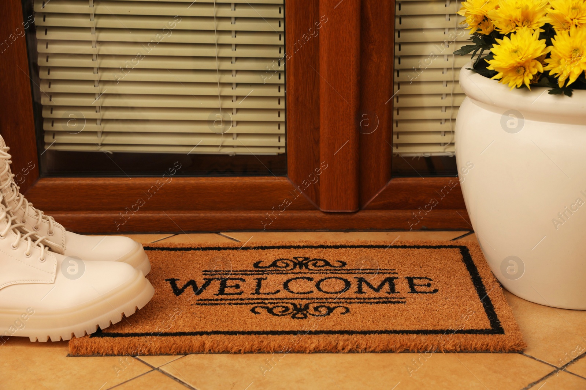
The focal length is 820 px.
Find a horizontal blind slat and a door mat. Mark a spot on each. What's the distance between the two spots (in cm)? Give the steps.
Horizontal blind slat: at (160, 23), depth ~ 133.0 cm
Door mat: at (315, 300), depth ~ 114.0 cm
Difference across the image ~ 49.5 cm
Depth difference = 133.0 - 114.0 = 19.0 cm
Distance = sqrt(difference across the image**2 + depth difference**2) = sqrt(49.5**2 + 19.0**2) = 53.0 cm
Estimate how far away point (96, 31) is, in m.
1.33
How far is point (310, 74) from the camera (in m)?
1.32
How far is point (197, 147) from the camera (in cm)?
139.7
